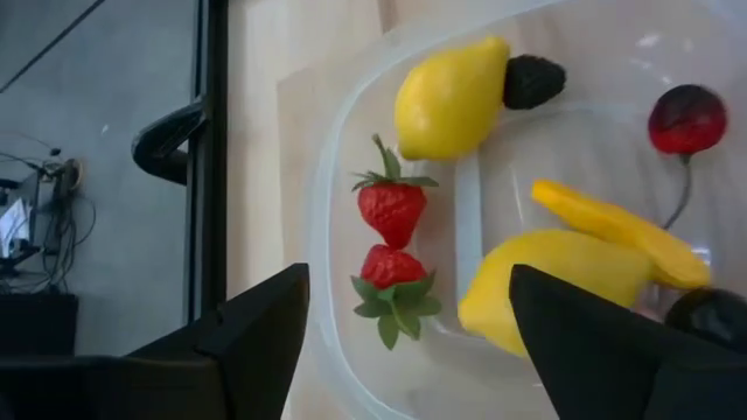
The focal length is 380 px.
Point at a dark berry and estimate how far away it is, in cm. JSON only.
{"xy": [533, 79], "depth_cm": 16.0}
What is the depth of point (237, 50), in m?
0.302
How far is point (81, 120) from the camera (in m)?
2.063
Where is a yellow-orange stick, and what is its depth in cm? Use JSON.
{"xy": [618, 229], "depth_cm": 13.7}
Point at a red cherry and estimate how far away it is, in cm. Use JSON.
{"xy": [685, 117], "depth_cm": 12.7}
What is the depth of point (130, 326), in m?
1.471
